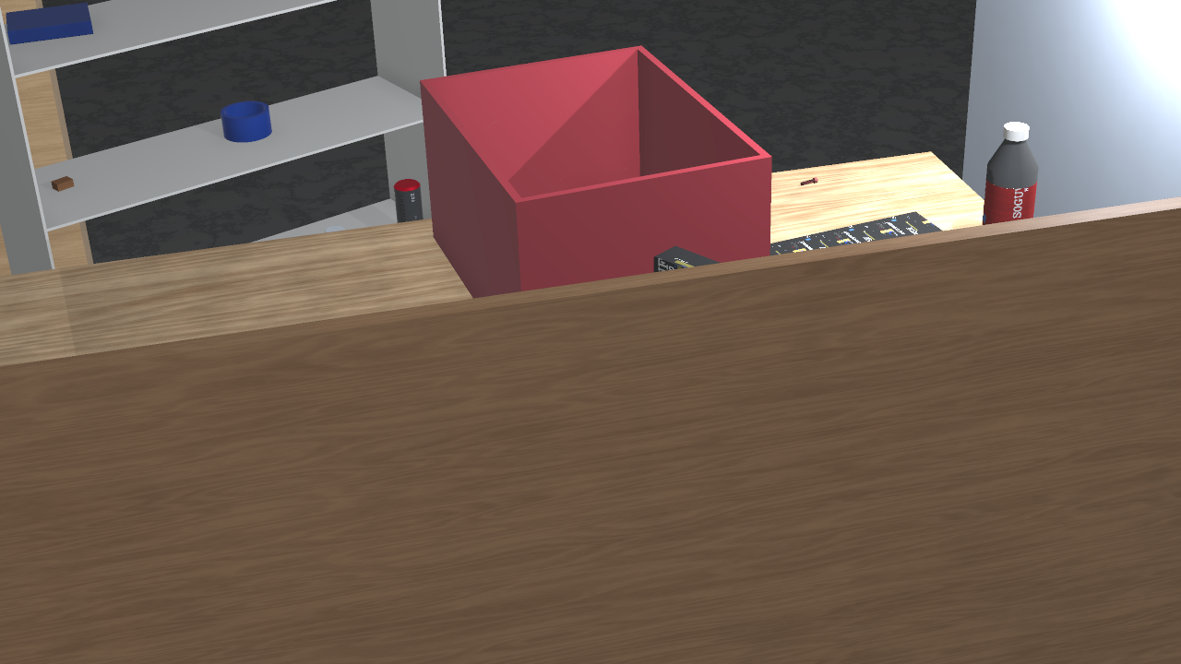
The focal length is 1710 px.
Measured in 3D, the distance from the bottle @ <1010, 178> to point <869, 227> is 0.20 m.
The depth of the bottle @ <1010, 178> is 2.08 m.
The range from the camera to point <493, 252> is 1.96 m.
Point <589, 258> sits 1.88 m from the camera.
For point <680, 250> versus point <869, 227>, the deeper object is point <869, 227>.
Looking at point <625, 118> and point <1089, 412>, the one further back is point <625, 118>.
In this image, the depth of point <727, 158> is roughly 2.00 m.
